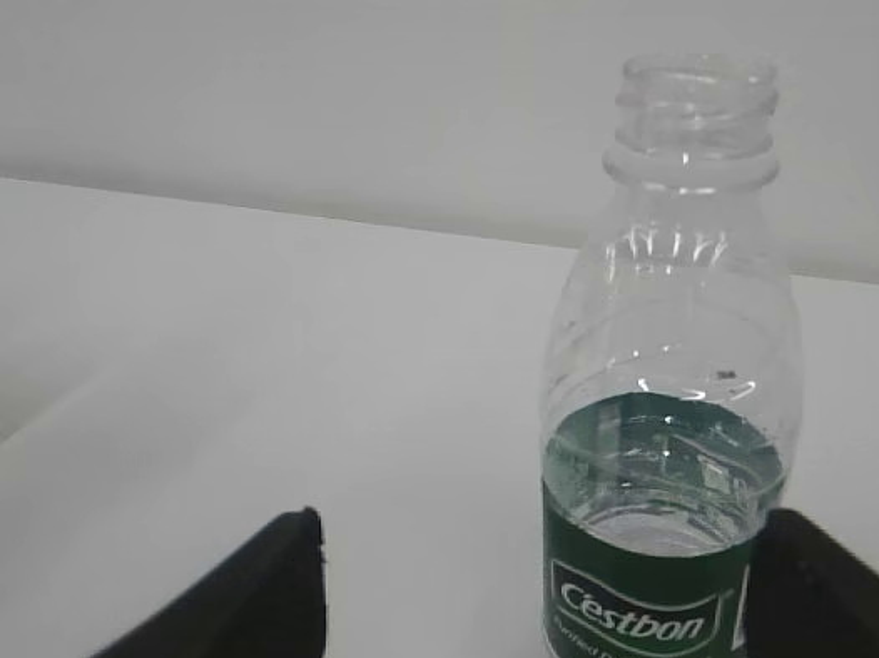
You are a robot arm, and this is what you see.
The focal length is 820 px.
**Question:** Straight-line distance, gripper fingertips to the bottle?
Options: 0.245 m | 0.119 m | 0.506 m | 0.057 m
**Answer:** 0.057 m

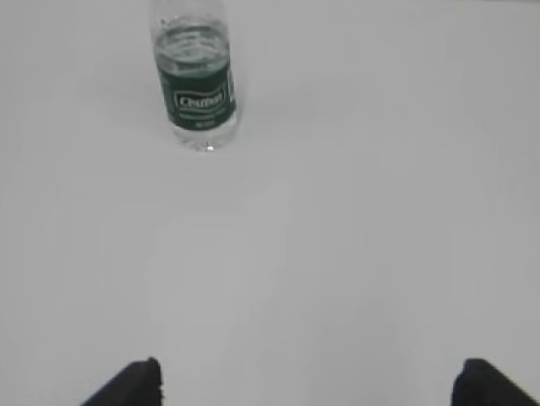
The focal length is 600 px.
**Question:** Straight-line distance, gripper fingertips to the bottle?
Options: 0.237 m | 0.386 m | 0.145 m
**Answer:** 0.386 m

